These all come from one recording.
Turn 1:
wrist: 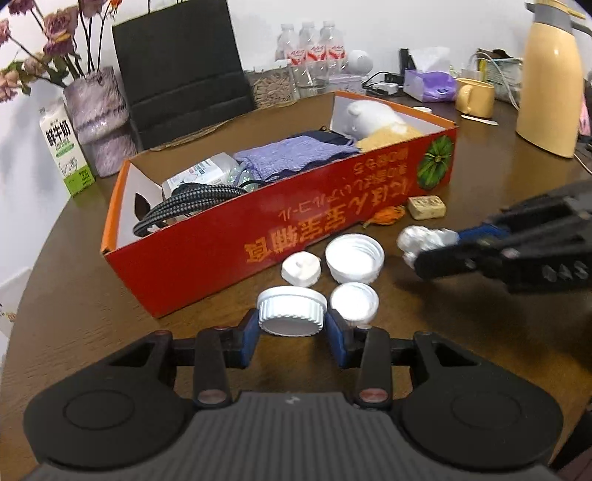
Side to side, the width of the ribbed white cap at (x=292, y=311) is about 35 mm.
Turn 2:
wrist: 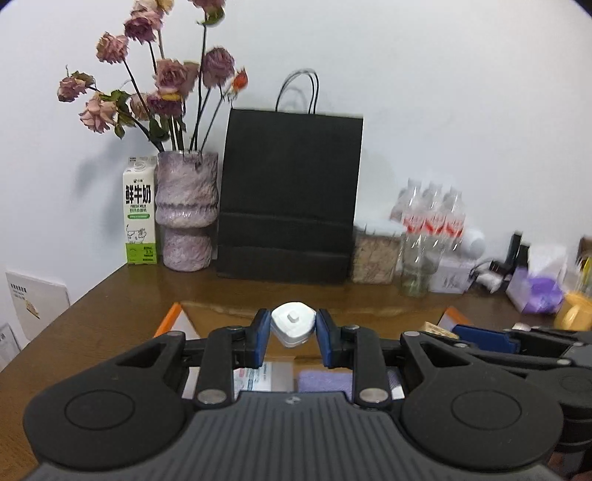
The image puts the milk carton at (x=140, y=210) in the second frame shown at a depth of 510 mm.
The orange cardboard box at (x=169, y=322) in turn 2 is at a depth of 241 mm.
